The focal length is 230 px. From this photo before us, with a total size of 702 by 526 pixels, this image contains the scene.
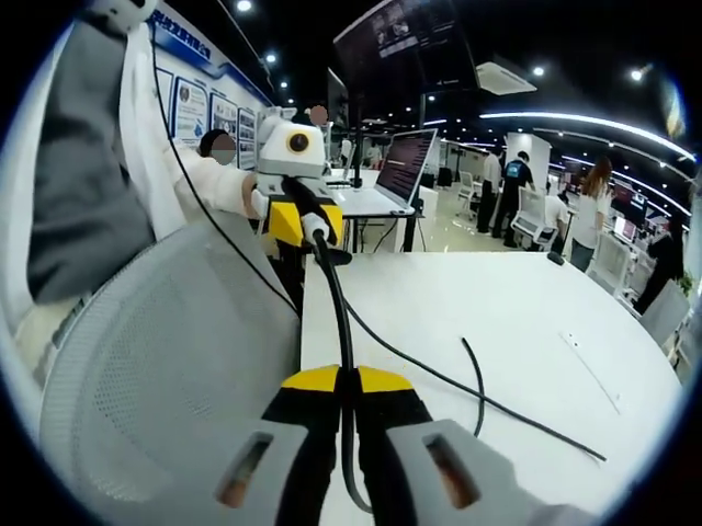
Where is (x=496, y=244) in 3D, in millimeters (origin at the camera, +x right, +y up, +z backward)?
(2179, 289, -2979)

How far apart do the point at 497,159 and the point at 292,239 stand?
158.97 inches

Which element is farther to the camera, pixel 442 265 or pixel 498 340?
pixel 442 265

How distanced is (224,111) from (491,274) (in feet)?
10.26

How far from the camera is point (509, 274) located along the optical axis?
0.62 m

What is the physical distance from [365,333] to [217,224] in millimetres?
303

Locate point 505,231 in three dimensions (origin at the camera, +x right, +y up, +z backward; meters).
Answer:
(2.530, 0.533, -3.172)

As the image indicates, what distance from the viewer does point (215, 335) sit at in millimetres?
230

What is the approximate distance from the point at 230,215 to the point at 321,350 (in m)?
0.26

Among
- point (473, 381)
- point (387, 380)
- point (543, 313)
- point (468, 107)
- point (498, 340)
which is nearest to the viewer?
point (387, 380)

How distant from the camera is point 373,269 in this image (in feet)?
2.02

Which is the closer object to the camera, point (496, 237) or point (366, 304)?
point (366, 304)

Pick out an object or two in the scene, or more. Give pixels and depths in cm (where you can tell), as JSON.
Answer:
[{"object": "cable", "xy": [341, 318]}, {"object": "gland", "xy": [318, 232], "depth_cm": 16.7}]

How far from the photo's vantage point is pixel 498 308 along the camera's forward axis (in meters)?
0.46

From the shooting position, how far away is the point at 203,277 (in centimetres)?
24.3

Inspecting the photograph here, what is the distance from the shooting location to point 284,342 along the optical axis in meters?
0.36

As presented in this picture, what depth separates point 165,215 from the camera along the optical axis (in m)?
0.21

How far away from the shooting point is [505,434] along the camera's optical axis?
0.20 m
